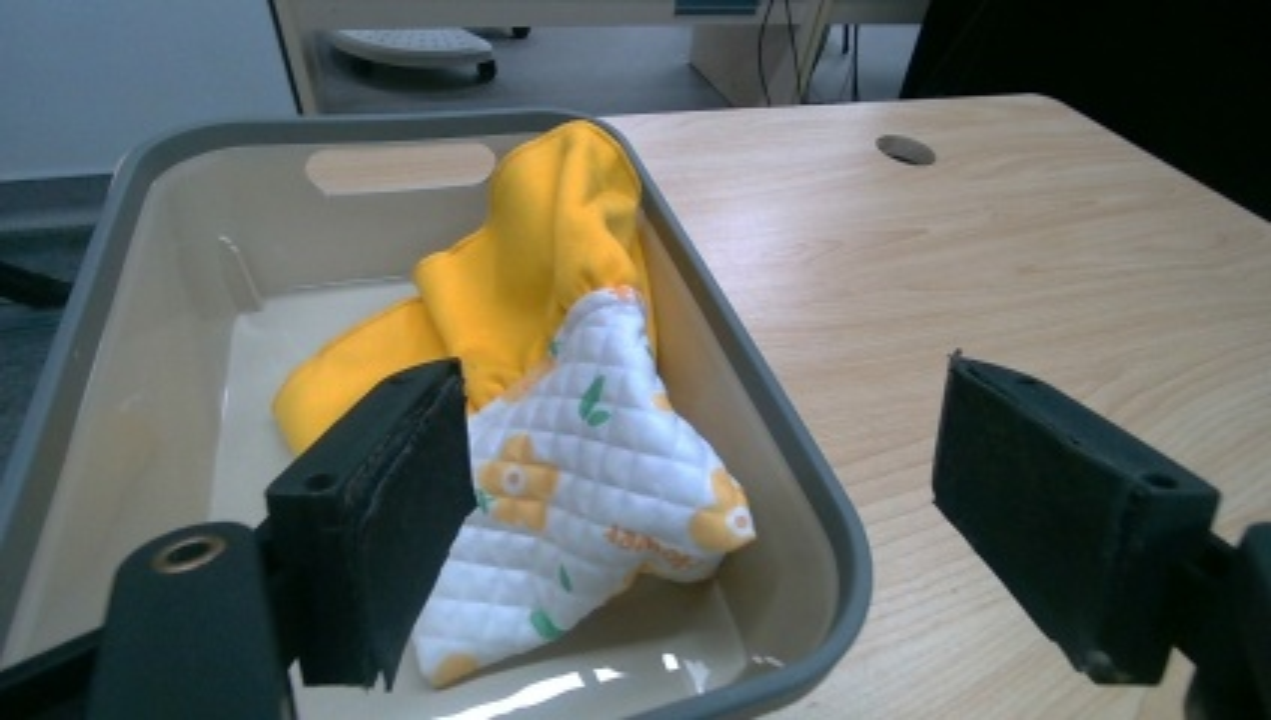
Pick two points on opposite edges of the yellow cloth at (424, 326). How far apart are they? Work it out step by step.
True span ≈ 17.0 cm
Opposite edges: (279, 424), (641, 183)
Span in pixels = √((641 − 279)² + (424 − 183)²) = 435 px
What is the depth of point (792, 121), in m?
0.539
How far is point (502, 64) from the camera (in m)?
1.930
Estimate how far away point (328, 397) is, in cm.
25.0
